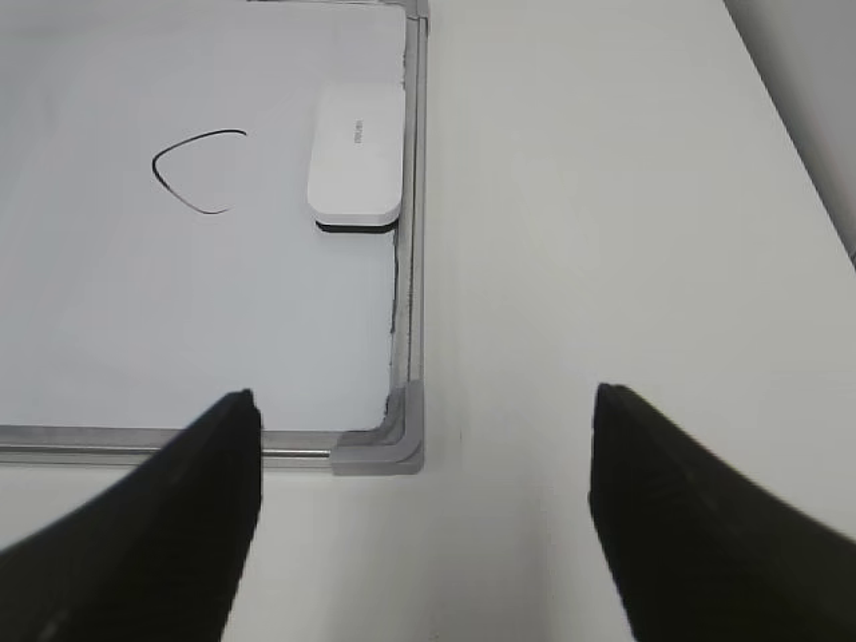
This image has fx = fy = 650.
Q1. How far am I from the curved black stroke, measured at the fingertips?
(A) 8 inches (B) 17 inches
A1. B

